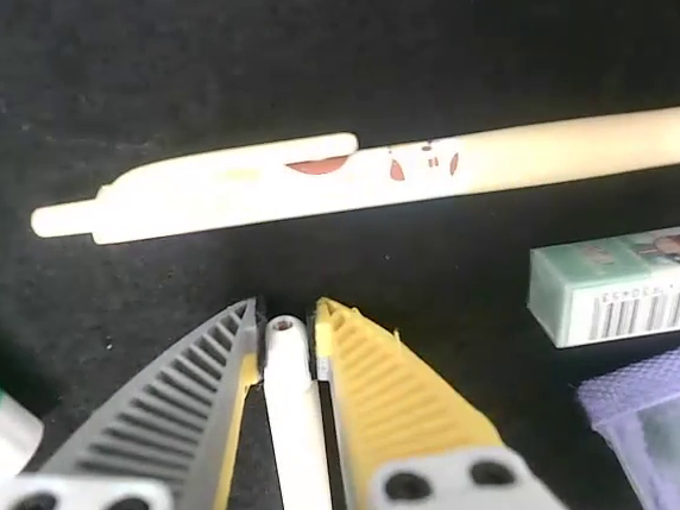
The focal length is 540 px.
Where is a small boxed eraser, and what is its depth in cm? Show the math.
Location: (625, 291)
Endpoints: (619, 235), (635, 336)
Size in the image = sqrt((635 - 619)^2 + (336 - 235)^2) = 102 px
True size: about 2.4 cm
Depth = focal length * true size / size in the image = 540 * 2.4 / 102 = 12.7 cm
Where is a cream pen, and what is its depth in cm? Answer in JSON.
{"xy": [375, 174], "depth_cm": 11.5}
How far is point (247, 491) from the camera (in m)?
0.168
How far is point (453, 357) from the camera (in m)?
0.149
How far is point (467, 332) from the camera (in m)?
0.145
